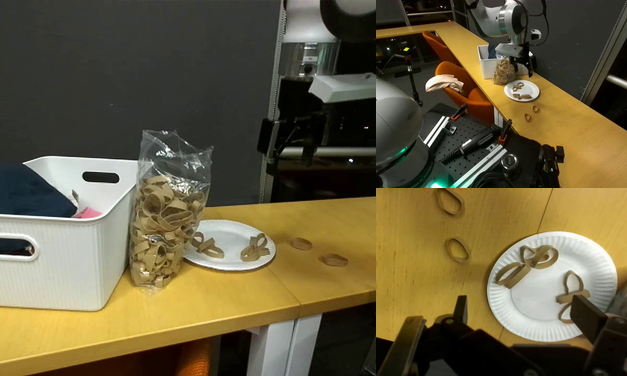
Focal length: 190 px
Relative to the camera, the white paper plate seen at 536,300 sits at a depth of 387 millimetres.
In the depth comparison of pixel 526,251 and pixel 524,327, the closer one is pixel 526,251.
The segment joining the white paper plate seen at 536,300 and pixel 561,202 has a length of 181 millimetres.
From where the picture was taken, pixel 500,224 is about 323 millimetres away.
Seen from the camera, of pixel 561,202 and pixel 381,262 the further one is pixel 381,262.
